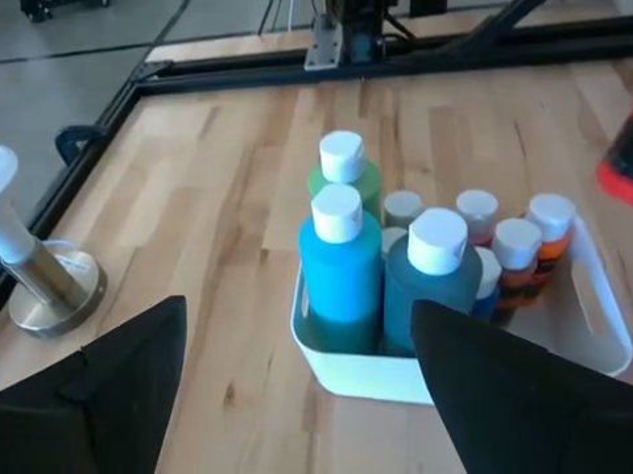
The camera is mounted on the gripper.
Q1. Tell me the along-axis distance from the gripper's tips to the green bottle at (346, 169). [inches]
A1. 6.6 in

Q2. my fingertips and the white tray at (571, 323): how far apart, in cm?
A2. 28.6 cm

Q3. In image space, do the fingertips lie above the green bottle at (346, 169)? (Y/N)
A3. N

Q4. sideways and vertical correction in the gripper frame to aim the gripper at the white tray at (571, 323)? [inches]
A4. Right: 8.2 in, then down: 4.0 in

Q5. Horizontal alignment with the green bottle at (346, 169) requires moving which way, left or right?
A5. Right

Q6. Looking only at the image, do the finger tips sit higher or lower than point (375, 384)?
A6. Higher

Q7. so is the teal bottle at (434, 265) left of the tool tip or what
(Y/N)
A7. N

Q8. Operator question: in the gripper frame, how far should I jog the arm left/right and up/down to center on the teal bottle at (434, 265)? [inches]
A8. Right: 3.0 in, then down: 1.1 in

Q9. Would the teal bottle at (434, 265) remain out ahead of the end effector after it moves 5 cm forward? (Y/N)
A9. Y

